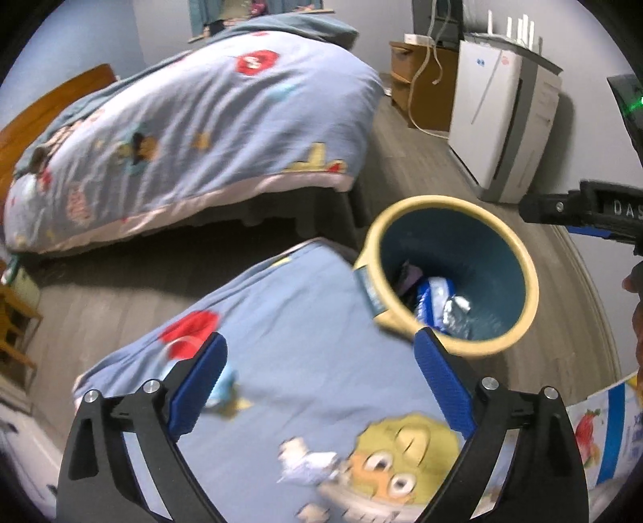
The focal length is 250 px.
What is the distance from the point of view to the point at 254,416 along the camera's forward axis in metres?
0.226

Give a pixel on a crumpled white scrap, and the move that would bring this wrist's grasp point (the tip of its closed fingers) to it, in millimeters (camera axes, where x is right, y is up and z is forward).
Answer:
(310, 463), offset (-12, -162, 58)

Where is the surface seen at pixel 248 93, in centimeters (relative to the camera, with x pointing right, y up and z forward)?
(-11.3, 26.7, 30.4)

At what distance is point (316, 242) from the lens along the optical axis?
366 mm

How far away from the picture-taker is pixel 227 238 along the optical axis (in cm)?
71.2

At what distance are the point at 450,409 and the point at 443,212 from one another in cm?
36.5

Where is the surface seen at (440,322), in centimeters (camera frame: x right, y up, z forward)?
(21.1, -10.0, 39.7)

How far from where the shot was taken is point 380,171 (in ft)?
2.905

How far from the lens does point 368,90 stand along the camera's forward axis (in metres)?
0.285

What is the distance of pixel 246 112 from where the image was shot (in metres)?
0.316

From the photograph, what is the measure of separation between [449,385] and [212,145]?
17.65 inches

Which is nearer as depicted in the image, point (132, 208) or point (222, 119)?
point (222, 119)

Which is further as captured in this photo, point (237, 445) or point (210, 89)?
point (210, 89)

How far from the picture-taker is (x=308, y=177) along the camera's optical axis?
0.973 feet

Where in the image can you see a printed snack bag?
(603,435)

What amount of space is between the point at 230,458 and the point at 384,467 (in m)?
0.162

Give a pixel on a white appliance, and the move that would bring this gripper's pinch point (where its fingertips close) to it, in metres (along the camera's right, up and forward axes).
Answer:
(502, 121), offset (0.559, 0.480, 0.380)

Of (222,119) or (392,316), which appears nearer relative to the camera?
(392,316)

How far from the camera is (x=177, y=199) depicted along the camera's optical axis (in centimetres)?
41.6

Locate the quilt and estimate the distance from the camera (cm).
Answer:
[302,322], 28.8 cm

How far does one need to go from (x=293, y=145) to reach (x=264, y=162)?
5.1 cm

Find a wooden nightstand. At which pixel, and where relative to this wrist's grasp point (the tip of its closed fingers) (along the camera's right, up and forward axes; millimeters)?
(422,89), offset (511, 932, 814)
